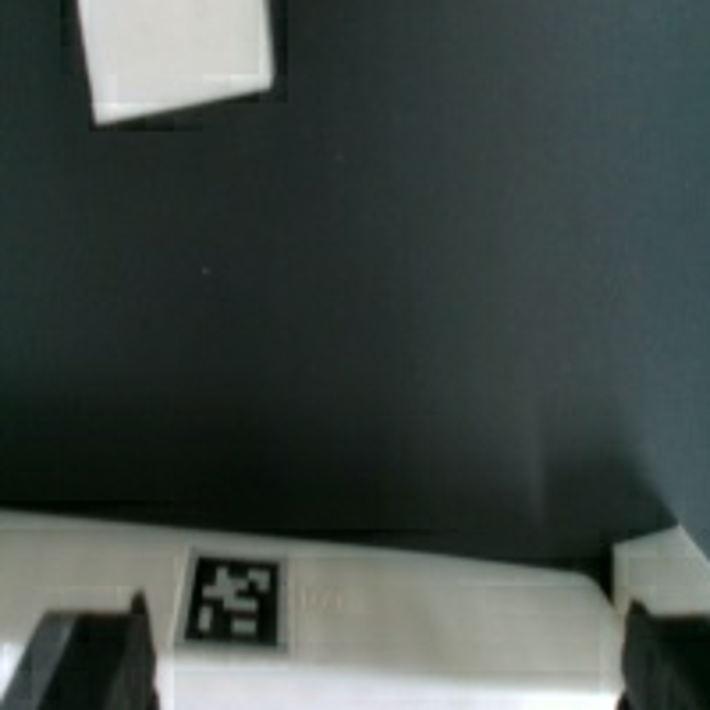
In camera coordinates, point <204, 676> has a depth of one hundred twenty-one millimetres.
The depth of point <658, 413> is one hundred fifty-six millimetres.
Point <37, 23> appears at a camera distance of one hundred twenty-two millimetres.
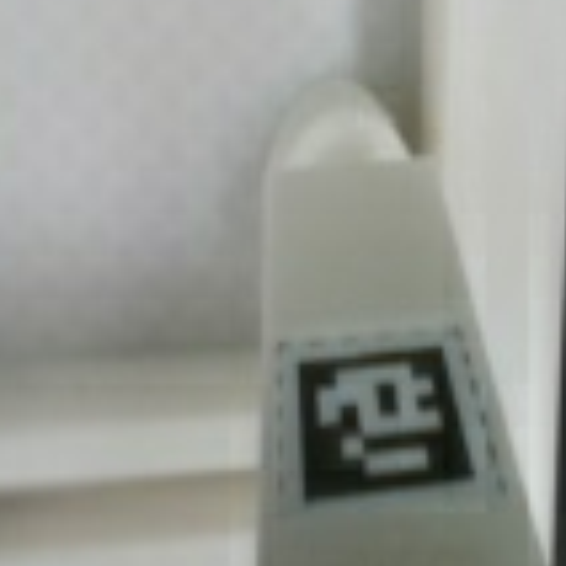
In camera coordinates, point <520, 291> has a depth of one hundred seventy-three millimetres.
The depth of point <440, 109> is one hundred seventy-three millimetres.
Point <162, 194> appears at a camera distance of one hundred ninety-two millimetres.
